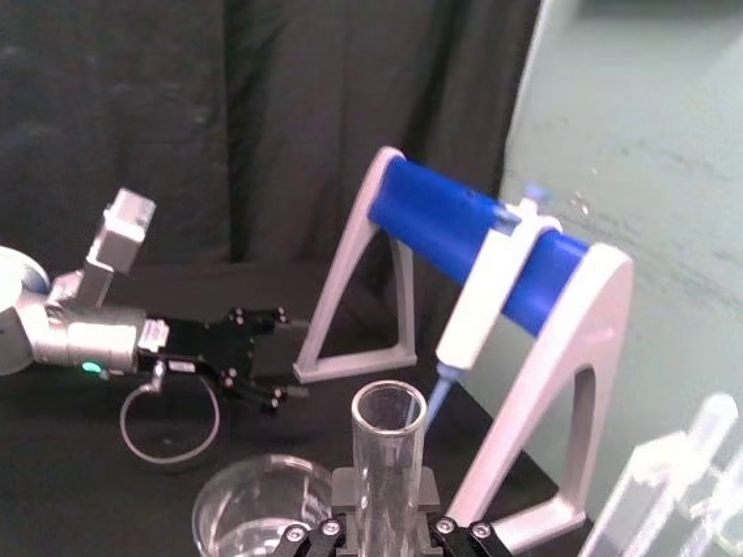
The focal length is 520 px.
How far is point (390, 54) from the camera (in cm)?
81.6
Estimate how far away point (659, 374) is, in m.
0.72
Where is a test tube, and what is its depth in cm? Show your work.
Pixel: (387, 408)
Edge pixels: (356, 484), (419, 484)
Apparent span = 419 - 356 = 63 px
Physical span ≈ 1.6 cm
Depth = focal length × physical span / apparent span = 520 × 1.6 / 63 = 13.2 cm
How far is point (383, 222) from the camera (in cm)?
52.4
